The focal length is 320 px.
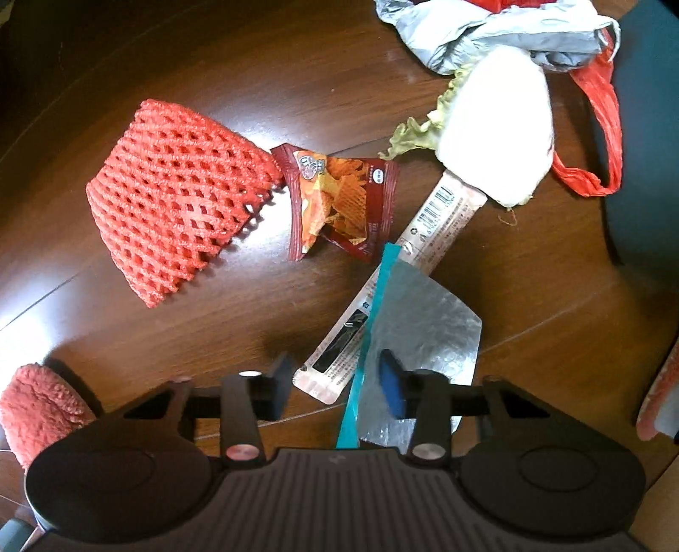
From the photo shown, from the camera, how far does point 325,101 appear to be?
142 millimetres

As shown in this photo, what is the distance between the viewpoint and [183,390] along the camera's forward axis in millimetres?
84

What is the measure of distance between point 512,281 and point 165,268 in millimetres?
200

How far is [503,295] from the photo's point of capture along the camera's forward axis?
0.182 metres

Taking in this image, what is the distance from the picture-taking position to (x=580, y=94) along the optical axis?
146 mm

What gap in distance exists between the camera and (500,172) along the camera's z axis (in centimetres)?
13.9

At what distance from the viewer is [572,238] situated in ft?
0.573

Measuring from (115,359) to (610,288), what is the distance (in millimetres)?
370

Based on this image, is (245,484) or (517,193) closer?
(245,484)

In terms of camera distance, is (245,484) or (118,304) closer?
(245,484)

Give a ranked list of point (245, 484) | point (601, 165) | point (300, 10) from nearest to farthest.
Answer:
point (245, 484)
point (300, 10)
point (601, 165)

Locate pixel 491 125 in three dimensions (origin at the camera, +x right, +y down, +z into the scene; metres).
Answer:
(0.072, -0.076, 0.128)

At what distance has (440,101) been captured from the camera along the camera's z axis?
141mm

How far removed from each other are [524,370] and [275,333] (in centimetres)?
17.7

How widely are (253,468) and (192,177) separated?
0.136m

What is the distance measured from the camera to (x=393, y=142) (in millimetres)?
148

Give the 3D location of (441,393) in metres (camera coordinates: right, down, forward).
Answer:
(0.029, 0.031, 0.087)
